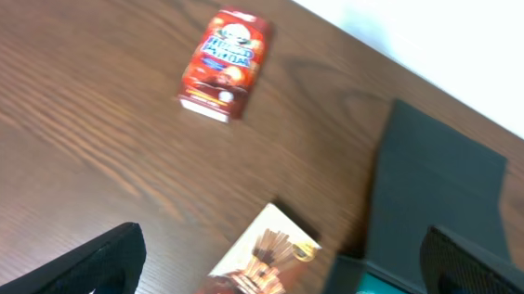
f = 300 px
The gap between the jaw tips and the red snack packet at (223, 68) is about 30.2 centimetres.
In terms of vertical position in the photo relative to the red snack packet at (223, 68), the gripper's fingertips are further down.
